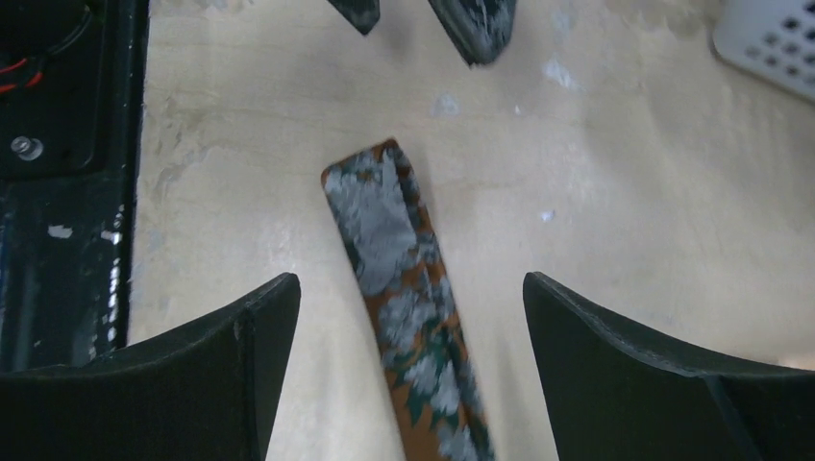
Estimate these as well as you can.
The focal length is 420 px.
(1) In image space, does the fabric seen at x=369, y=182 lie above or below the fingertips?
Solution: The fabric seen at x=369, y=182 appears above the fingertips in the image.
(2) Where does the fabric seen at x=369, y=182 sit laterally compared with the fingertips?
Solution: My estimate is 2 cm to the left.
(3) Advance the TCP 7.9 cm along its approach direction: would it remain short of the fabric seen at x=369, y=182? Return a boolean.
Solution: false
